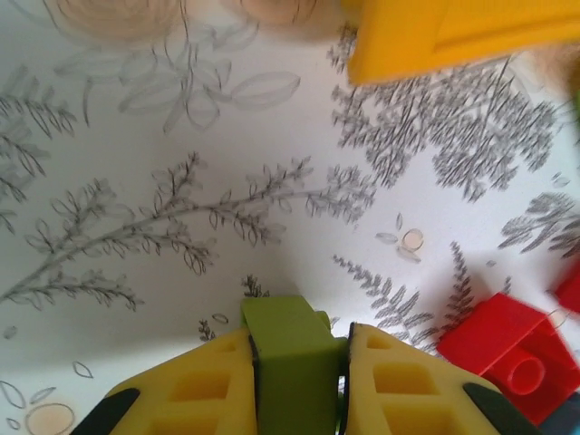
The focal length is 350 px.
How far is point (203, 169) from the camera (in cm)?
10.2
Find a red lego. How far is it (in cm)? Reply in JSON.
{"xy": [508, 343], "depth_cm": 10.6}
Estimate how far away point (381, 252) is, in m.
0.118
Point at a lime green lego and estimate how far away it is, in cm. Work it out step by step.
Location: (296, 351)
Opposite edges: (255, 365), (338, 365)
Apparent size = 338 − 255 = 83 px
Real size ≈ 1.9 cm
Depth = focal length × real size ÷ apparent size = 350 × 1.9 ÷ 83 = 8.0 cm
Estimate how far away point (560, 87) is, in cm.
12.2
